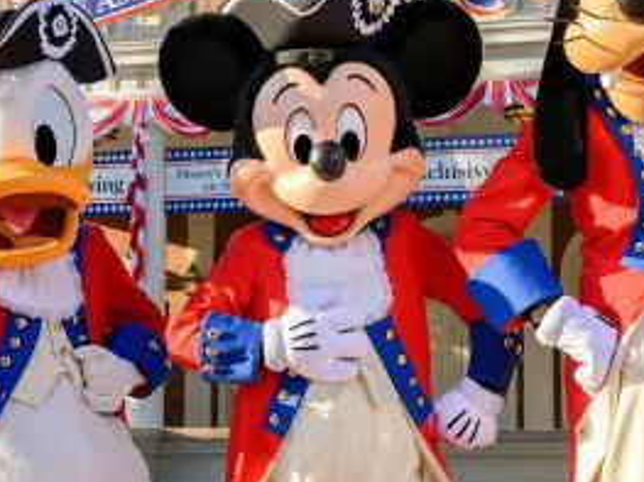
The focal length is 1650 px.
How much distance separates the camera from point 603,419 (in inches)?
167

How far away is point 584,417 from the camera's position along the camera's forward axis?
435cm

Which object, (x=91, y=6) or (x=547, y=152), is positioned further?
(x=91, y=6)

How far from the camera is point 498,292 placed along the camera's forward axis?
438 cm

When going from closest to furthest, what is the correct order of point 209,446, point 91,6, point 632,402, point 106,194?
point 632,402
point 209,446
point 91,6
point 106,194

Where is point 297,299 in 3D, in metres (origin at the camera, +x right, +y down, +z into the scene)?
(-0.07, 0.16, 4.50)

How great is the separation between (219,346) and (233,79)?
88cm

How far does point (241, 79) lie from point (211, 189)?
1241cm

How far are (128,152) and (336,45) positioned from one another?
14.4 meters

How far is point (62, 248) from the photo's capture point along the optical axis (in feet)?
15.1

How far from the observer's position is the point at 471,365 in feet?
14.9

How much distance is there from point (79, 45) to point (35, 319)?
87 cm

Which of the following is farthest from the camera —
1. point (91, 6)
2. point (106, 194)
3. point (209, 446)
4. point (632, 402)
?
point (106, 194)

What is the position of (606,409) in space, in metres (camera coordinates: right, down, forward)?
(0.73, 0.43, 4.24)

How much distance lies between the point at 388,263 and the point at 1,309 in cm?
107

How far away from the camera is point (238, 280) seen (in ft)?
15.1

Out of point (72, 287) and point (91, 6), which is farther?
point (91, 6)

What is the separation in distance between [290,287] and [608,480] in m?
0.99

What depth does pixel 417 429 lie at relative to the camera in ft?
14.6

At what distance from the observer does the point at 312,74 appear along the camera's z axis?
15.0 feet

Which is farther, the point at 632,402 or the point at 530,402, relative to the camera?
the point at 530,402

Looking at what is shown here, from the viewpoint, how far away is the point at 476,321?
4.58 metres

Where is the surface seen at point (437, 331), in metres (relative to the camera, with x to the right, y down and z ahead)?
(1.36, 1.07, 19.67)
